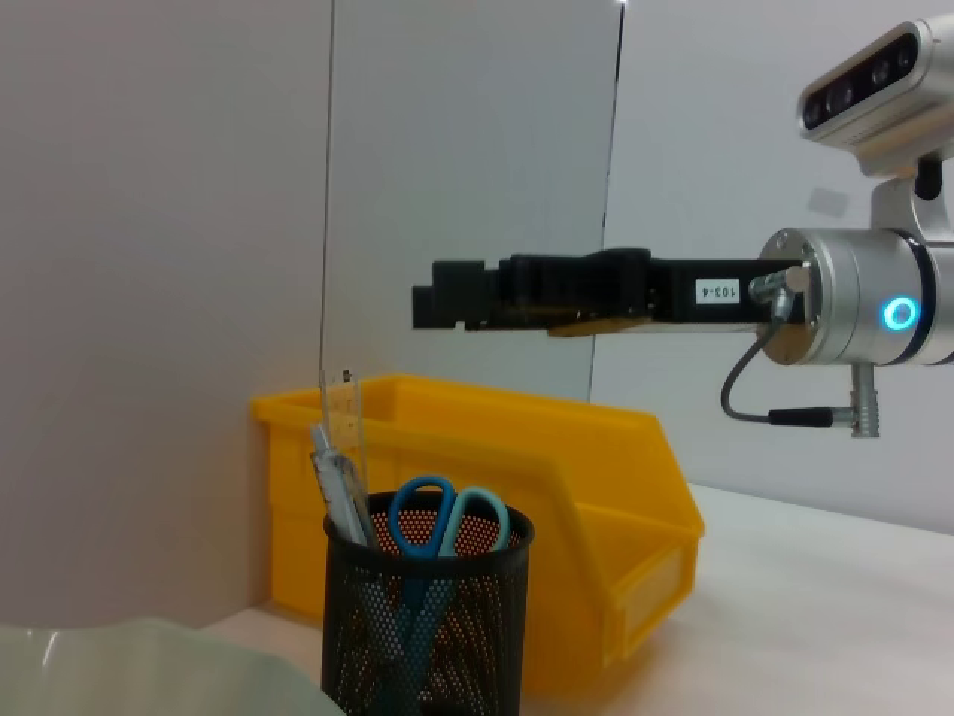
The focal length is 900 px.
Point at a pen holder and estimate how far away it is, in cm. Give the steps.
Location: (422, 633)
Opposite edges: (326, 603), (526, 605)
Size in pixels = √((526 - 326)² + (605 - 603)²) = 200 px
True size ≈ 7.6 cm
Depth = focal length · true size / size in pixels = 900 · 7.6 / 200 = 34.2 cm
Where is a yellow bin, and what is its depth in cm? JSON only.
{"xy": [591, 470], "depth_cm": 53.9}
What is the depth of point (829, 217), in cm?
77.6
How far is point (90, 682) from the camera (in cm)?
34.6
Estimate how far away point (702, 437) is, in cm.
84.6
